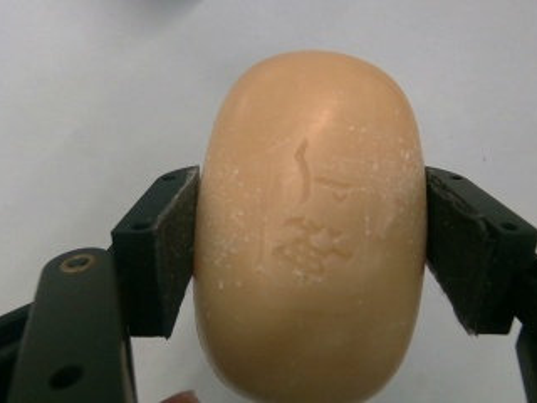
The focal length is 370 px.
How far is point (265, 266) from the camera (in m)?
0.075
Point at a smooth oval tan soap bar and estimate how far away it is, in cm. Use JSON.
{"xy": [307, 252], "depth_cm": 7.5}
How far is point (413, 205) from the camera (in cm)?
8.6
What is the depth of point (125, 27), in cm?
18.8
